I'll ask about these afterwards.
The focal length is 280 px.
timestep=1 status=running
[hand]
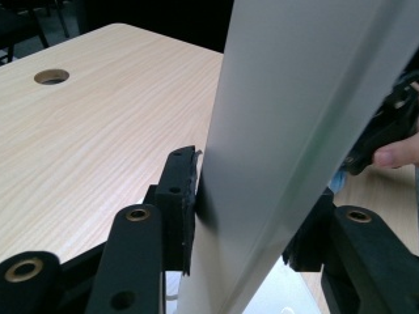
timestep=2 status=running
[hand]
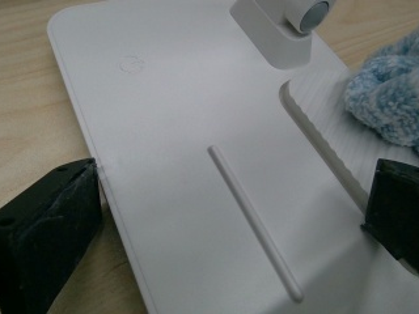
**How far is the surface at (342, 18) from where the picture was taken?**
about 19.0 cm

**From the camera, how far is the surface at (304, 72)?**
about 13.7 cm

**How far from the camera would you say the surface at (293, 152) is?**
about 10.7 cm

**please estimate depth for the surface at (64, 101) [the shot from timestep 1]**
about 38.8 cm

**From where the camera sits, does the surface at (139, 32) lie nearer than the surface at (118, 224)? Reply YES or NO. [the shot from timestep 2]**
NO

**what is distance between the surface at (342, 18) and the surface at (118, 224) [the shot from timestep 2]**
about 19.4 cm

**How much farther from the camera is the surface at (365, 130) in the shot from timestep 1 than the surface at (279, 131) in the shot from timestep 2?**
13.4 cm

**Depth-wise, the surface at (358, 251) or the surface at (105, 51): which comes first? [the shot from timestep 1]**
the surface at (358, 251)

